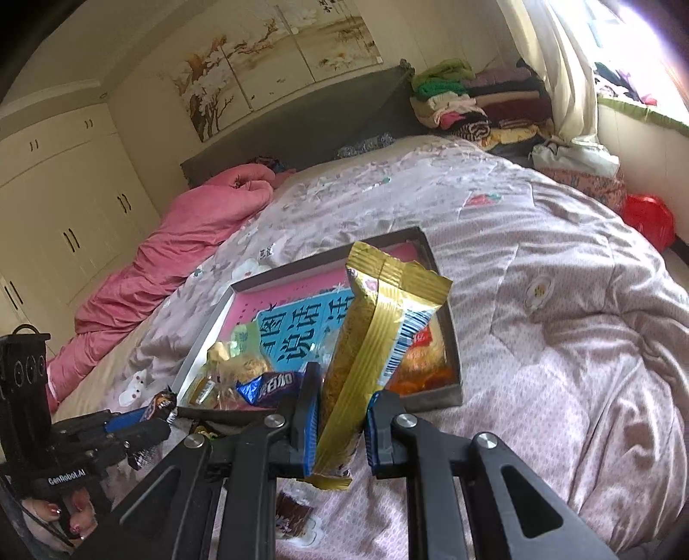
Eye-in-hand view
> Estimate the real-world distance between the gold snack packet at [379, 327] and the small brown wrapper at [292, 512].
I get 15.1cm.
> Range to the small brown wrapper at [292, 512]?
Estimated at 13.5cm.
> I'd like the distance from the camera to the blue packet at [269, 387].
About 17.1cm from the camera.
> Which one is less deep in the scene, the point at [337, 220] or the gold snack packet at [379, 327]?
Pretty sure it's the gold snack packet at [379, 327].
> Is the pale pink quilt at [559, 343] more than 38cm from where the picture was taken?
No
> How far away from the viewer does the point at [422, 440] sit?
Maybe 6.6cm.
